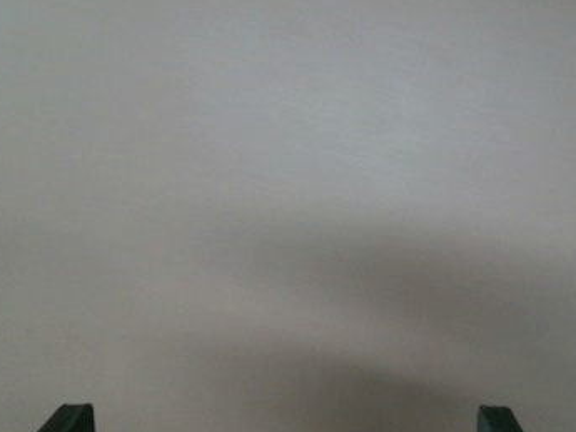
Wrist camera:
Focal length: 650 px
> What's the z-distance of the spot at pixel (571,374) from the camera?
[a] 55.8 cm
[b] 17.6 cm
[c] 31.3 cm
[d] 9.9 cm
c
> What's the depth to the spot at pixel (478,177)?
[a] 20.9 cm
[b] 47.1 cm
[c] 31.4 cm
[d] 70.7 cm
c
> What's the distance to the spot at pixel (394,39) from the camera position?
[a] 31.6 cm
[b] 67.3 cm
a
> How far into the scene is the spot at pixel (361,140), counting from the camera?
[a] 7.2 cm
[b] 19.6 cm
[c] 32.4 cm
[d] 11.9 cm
c
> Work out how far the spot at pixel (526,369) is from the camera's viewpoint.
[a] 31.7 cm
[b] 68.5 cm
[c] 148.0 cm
a
